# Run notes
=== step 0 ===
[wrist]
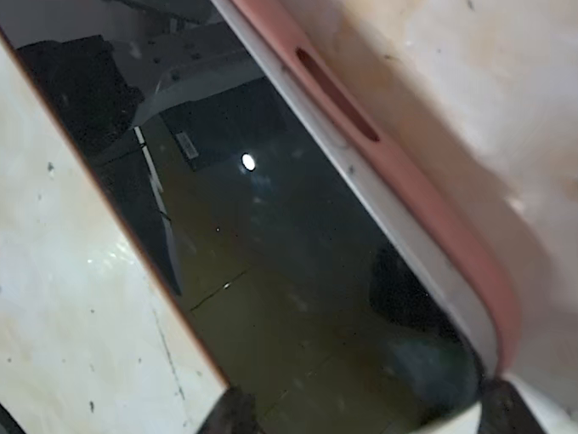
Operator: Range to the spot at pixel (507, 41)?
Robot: 3.3 inches
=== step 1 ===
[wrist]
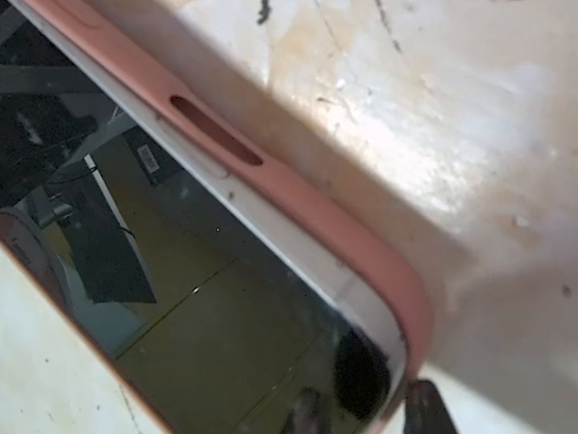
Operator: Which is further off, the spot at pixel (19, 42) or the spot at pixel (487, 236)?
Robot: The spot at pixel (19, 42)
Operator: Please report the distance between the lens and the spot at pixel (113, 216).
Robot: 5.0 inches
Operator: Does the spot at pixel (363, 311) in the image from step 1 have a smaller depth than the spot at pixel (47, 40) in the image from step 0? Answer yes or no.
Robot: Yes
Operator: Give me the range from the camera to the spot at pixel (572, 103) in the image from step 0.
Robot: 3.2 inches
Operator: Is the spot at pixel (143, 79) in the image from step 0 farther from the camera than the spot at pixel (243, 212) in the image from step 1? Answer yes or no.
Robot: Yes
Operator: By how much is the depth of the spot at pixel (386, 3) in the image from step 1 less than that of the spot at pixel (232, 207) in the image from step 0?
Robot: 1.4 inches
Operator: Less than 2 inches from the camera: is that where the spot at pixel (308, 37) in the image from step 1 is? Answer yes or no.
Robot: No
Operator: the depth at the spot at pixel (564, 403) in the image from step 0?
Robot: 4.0 inches
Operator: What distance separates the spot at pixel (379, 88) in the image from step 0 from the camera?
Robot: 4.0 inches
